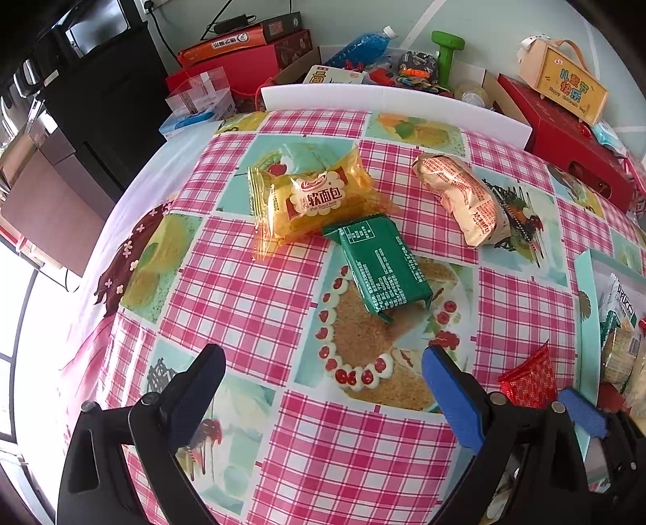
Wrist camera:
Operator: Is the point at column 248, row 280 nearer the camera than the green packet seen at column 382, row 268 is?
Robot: No.
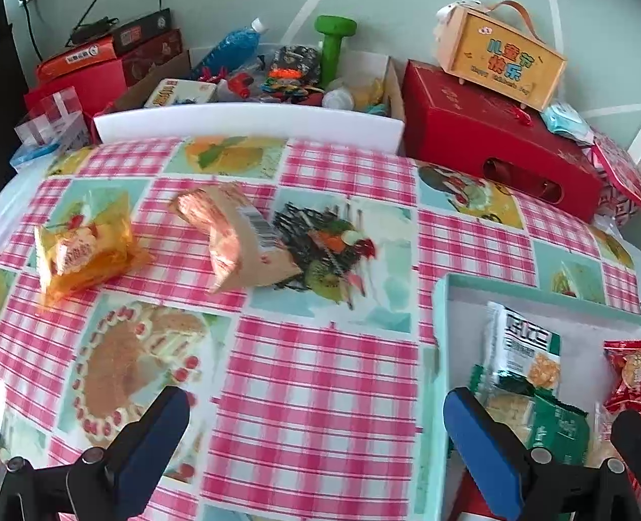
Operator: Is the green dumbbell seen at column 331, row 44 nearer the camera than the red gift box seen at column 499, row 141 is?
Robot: No.
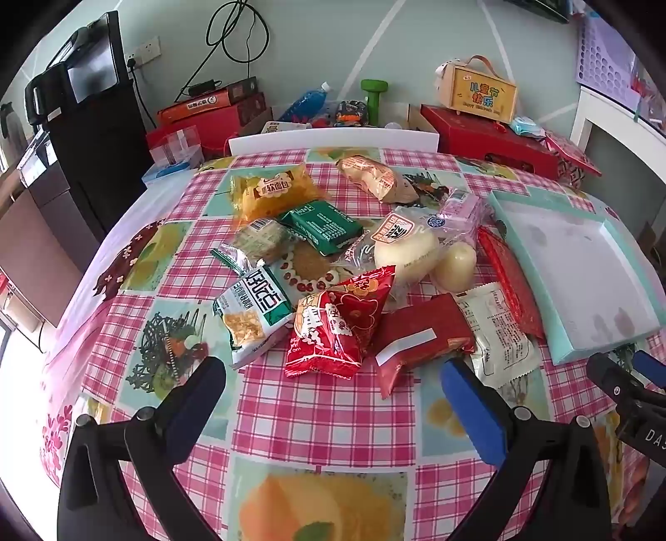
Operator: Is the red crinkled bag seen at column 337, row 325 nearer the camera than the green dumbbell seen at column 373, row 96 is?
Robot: Yes.
